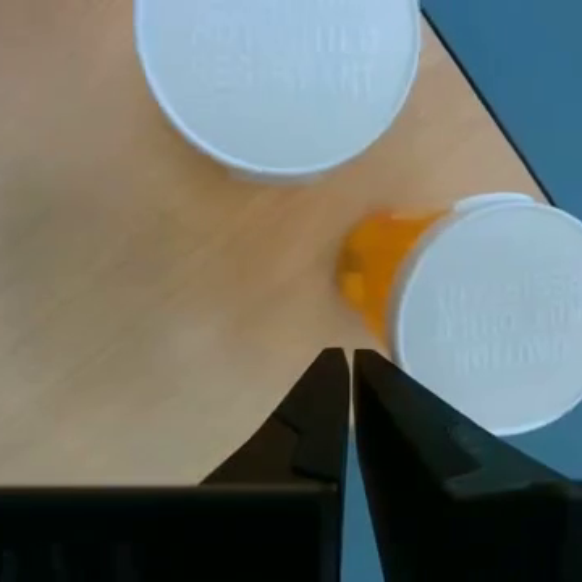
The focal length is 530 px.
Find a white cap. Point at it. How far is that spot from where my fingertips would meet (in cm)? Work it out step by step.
Where the fingertips would meet: at (363, 375), depth: about 10.9 cm
White cap: at (278, 75), depth: about 8.3 cm
Forward = object depth - fingertip depth = 8.3 - 10.9 = -2.6 cm
Right of the fingertips: about -1.6 cm
Down from the fingertips: about -5.2 cm
Total distance = sqrt(forward^2 + right^2 + down^2) = sqrt((-2.6)^2 + (-1.6)^2 + (-5.2)^2) = 6.0 cm
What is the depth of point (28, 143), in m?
0.139
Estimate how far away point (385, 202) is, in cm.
15.8
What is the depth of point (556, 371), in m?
0.100
